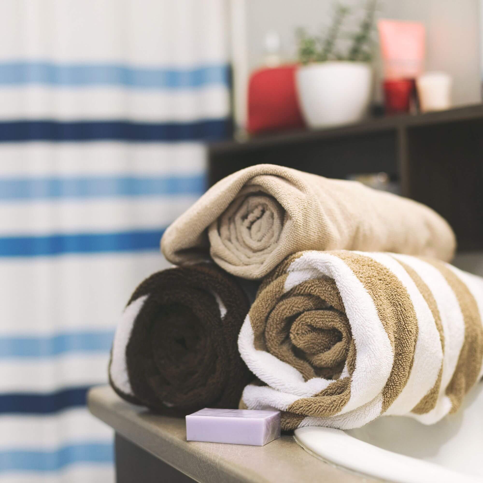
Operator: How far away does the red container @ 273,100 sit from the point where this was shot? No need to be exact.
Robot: About 5 ft
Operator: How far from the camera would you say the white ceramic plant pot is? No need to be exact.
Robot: About 5 ft
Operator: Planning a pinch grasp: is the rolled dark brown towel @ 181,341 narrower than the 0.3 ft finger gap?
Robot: No
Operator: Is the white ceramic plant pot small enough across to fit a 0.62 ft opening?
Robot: Yes
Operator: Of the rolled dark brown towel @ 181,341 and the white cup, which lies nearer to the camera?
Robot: The rolled dark brown towel
